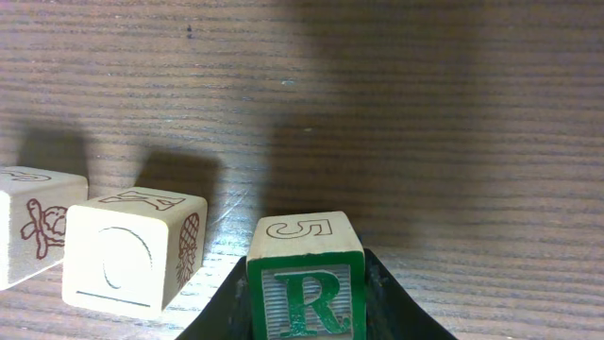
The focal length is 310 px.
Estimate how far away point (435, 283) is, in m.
0.109
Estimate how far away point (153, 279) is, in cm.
8.4
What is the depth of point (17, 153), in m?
0.115
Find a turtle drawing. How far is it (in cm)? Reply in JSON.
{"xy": [53, 227], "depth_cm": 10.0}
